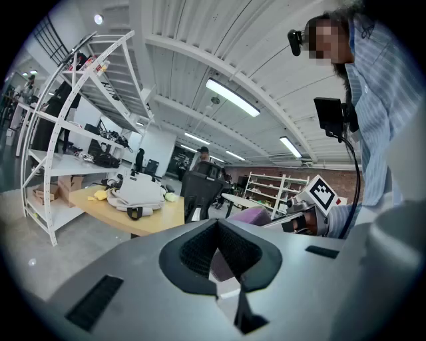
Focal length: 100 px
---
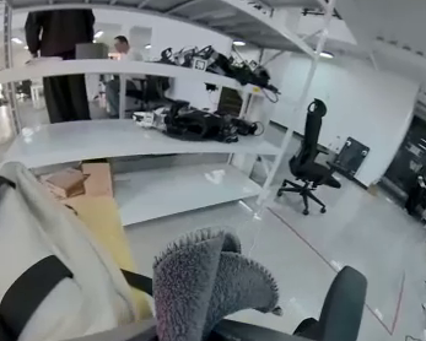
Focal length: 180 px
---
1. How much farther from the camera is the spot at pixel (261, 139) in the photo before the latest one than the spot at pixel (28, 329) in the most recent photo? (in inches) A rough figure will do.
134 in
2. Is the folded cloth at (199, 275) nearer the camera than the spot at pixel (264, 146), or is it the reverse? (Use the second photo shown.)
The folded cloth at (199, 275)
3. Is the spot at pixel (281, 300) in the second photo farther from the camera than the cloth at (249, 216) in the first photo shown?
Yes
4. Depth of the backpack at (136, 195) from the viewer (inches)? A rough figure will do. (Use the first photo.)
17 in
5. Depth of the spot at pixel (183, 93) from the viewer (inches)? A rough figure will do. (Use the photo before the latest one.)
92 in
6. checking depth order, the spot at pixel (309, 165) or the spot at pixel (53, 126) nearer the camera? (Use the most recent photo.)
The spot at pixel (53, 126)
